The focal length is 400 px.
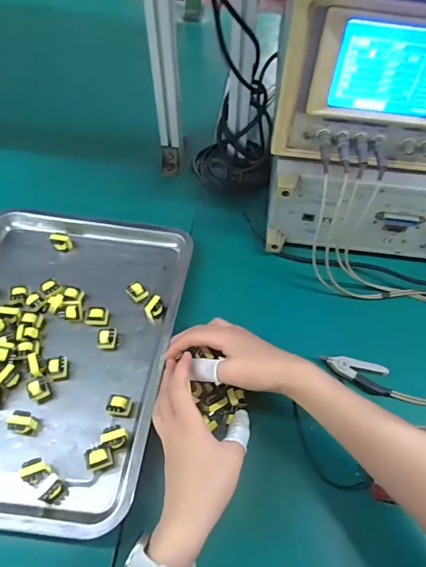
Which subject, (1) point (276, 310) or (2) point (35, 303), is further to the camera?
(1) point (276, 310)

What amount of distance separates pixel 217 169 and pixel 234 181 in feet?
0.115

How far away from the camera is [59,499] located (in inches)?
16.22

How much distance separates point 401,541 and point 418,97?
469 millimetres

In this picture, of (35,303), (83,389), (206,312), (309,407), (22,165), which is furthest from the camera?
(22,165)

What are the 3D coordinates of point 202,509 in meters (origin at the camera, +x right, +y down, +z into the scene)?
(-0.008, 0.195, 0.338)

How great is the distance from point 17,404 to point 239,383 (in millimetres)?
262

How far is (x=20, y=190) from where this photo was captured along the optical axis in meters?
1.070

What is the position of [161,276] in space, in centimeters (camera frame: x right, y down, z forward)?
(-6.9, -0.9, 56.6)

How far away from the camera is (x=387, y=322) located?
548mm

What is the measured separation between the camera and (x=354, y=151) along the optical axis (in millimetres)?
461

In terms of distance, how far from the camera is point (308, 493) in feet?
1.365

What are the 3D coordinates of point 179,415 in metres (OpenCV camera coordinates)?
(-0.031, 0.128, 0.382)

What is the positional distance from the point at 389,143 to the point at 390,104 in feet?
0.152

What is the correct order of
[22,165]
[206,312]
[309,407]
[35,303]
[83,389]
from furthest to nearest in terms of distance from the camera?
[22,165], [206,312], [35,303], [83,389], [309,407]

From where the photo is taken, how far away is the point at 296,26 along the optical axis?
385 millimetres

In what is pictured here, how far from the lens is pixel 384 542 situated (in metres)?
0.380

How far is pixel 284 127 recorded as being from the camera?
1.539ft

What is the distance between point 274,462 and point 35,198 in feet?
3.149

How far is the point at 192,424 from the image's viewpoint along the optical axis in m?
0.375

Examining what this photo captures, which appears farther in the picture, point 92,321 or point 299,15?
point 92,321

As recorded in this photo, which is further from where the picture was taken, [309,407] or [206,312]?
[206,312]

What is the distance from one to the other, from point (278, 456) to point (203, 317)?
9.06 inches
